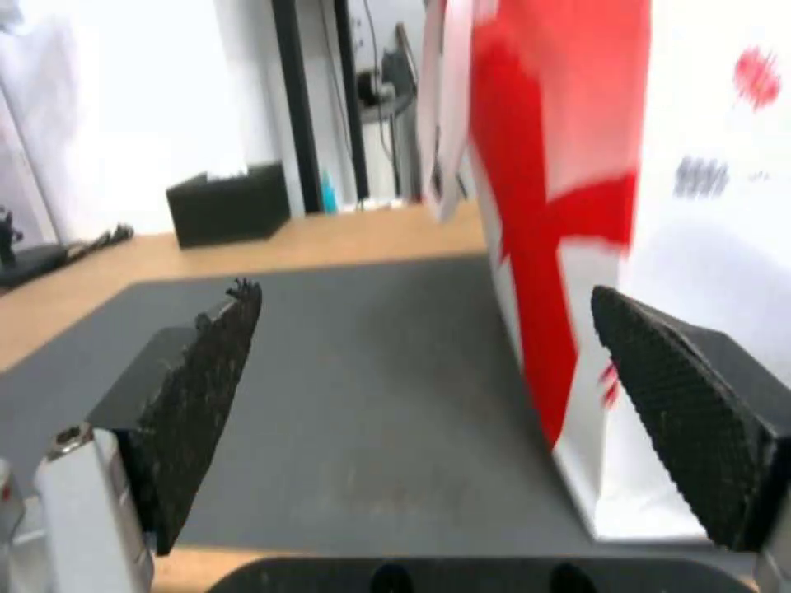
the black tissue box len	0.22m
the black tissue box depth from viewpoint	0.77m
